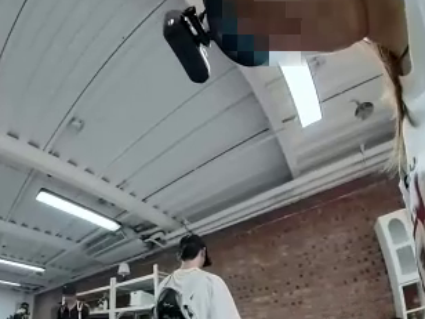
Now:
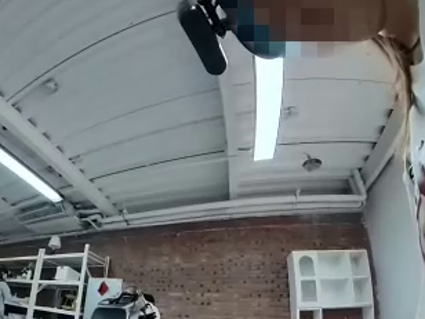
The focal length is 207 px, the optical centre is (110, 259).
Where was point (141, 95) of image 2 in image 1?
[163, 102]
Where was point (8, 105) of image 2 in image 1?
[46, 154]
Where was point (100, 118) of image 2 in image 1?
[132, 138]
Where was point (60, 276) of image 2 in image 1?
[135, 302]
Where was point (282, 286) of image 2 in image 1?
[377, 262]
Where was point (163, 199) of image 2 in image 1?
[223, 199]
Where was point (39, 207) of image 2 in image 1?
[102, 239]
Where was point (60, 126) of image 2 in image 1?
[99, 158]
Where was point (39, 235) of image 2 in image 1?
[108, 265]
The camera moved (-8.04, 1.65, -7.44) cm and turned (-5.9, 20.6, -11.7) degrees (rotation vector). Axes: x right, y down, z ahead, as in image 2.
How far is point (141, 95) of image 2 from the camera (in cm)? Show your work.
Same point in image 1: (163, 102)
Lens distortion: too large to triangulate
Depth ≈ 163.5 cm
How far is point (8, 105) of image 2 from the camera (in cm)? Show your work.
Same point in image 1: (46, 154)
Lens distortion: too large to triangulate
Depth ≈ 175.1 cm
